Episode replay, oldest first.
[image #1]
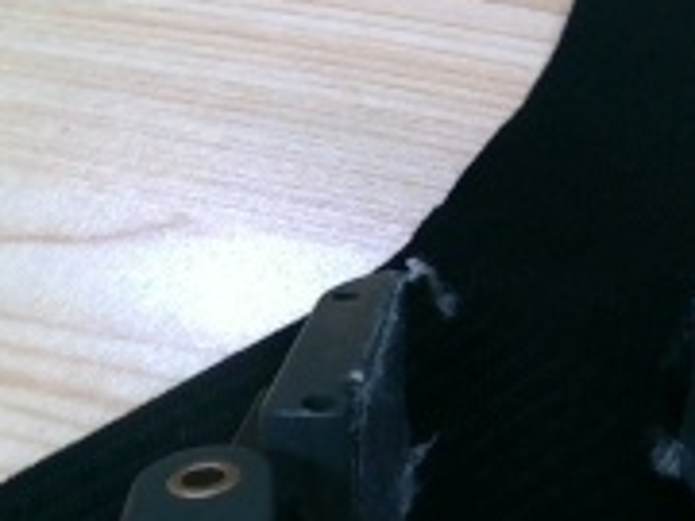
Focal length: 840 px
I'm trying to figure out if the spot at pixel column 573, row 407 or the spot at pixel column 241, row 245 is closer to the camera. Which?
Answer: spot at pixel column 573, row 407
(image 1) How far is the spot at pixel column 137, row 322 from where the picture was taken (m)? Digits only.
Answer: 0.128
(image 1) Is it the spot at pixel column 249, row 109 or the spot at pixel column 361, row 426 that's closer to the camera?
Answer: spot at pixel column 361, row 426
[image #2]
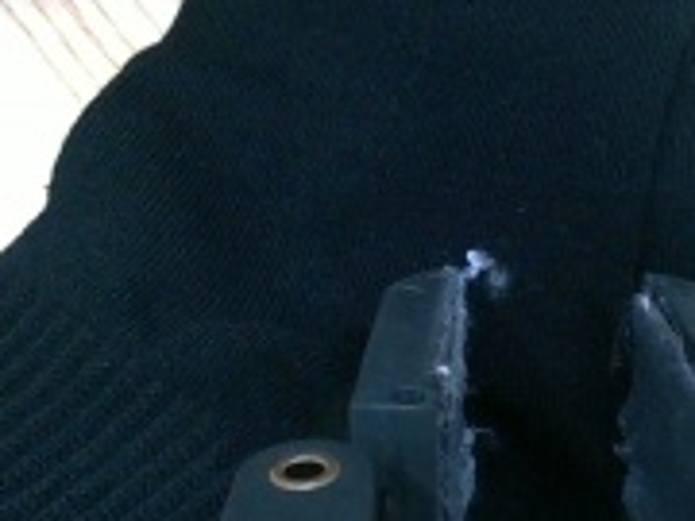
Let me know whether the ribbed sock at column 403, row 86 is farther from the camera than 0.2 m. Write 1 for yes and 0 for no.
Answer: 0
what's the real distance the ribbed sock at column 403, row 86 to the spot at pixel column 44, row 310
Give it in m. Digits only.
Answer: 0.060
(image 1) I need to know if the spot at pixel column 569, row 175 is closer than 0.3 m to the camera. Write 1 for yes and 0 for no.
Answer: 1
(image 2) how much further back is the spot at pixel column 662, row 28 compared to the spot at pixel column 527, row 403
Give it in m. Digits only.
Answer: 0.031
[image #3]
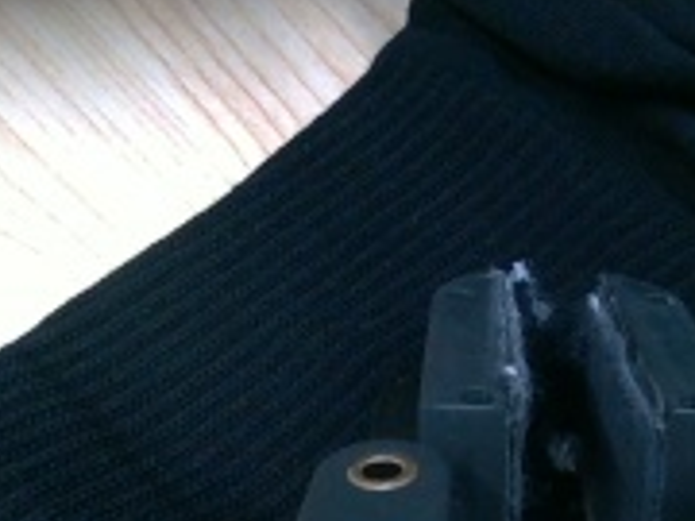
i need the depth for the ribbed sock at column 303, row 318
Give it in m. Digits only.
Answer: 0.115
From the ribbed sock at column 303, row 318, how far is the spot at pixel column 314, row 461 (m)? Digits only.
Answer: 0.021
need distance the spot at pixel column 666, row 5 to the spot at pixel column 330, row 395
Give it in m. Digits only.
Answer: 0.073
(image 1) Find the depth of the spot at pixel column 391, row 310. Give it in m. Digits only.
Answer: 0.090
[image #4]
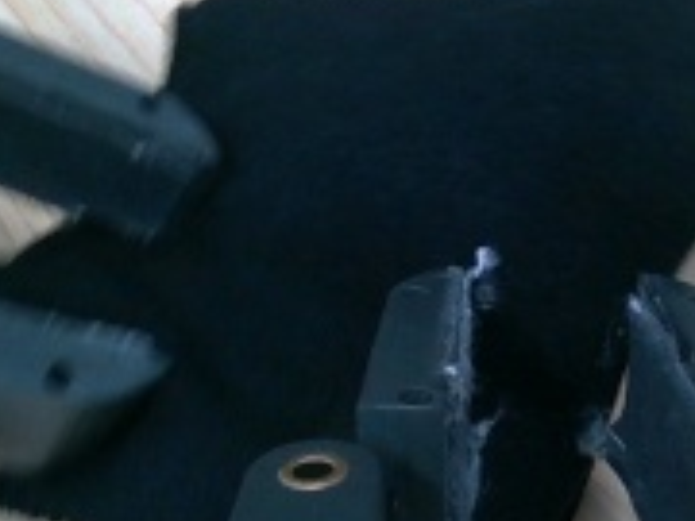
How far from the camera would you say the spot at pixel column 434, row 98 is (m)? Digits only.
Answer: 0.123
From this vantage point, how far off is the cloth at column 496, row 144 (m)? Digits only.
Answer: 0.118
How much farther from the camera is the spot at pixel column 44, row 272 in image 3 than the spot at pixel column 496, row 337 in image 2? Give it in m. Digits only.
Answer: 0.047
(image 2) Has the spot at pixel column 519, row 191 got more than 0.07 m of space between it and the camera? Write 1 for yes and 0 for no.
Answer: 1
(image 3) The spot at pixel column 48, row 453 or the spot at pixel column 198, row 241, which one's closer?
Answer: spot at pixel column 48, row 453
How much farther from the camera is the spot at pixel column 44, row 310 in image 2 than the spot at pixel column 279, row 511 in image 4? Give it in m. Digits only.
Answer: 0.048
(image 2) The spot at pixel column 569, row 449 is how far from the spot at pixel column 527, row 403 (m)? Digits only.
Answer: 0.007
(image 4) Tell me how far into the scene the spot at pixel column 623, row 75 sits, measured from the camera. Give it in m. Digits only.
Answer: 0.117
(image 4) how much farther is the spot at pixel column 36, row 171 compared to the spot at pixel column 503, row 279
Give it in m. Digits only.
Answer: 0.028
